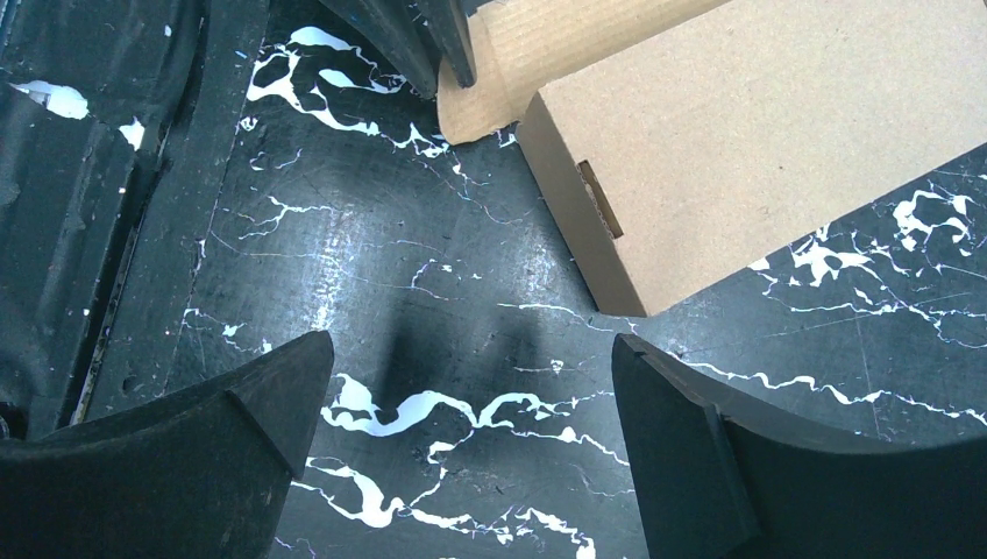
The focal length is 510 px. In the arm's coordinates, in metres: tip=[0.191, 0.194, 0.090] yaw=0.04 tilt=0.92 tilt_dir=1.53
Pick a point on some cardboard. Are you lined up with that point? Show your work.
Cardboard: at (779, 110)
Spot straight below the gripper: (455, 330)
Error right in the image ~ 0.117 m
Error up in the image ~ 0.083 m
Image right, in the arm's axes = (cos(yaw), sin(yaw)) = (cos(0.04), sin(0.04)) = (0.999, 0.040)
Image up, in the arm's axes = (-sin(yaw), cos(yaw)) = (-0.040, 0.999)
Move = error right * image right + error up * image up = 0.117 * (0.999, 0.040) + 0.083 * (-0.040, 0.999) = (0.114, 0.088) m
Goal = tip + move = (0.191, 0.194) + (0.114, 0.088) = (0.305, 0.282) m
Length of the move = sqrt(0.114**2 + 0.088**2) = 0.144 m
Lined up (within 0.02 m)? 0.144 >= 0.02, so no
